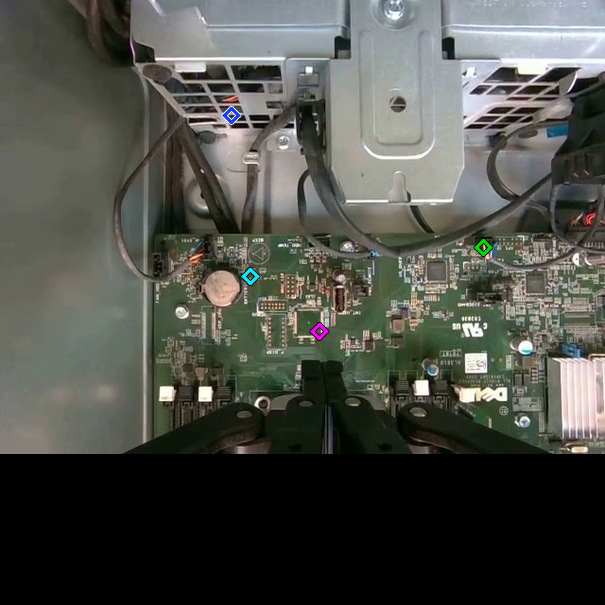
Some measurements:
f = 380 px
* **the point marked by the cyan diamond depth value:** 8 in
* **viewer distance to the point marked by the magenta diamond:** 8 in
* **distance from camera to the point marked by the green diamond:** 8 in
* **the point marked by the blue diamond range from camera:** 8 in
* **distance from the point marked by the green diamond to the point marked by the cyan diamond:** 5 in
